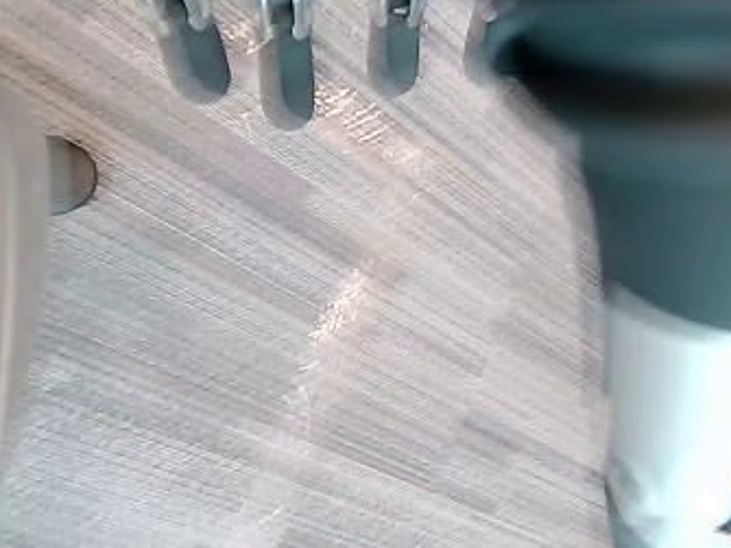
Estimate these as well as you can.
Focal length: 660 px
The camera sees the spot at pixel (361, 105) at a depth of 67 centimeters.
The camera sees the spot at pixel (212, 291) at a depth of 61 centimeters.
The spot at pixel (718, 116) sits 6 centimeters from the camera.
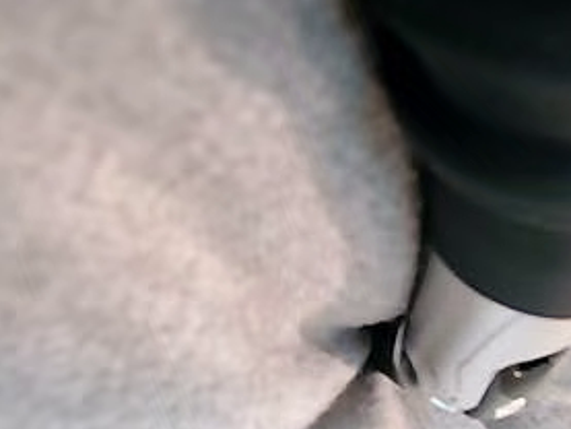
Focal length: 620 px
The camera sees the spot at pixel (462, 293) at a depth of 7 centimeters.
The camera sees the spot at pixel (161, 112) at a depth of 7 centimeters.
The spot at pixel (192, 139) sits 7 centimeters from the camera.
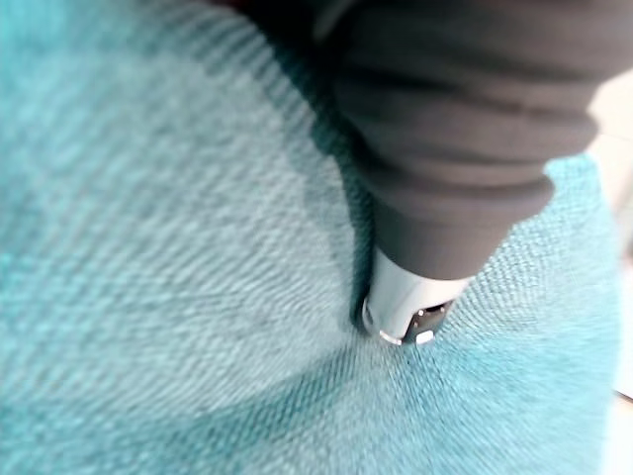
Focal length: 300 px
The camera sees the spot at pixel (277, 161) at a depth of 7 centimeters.
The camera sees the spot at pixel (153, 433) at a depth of 7 centimeters.
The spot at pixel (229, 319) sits 7 centimeters from the camera.
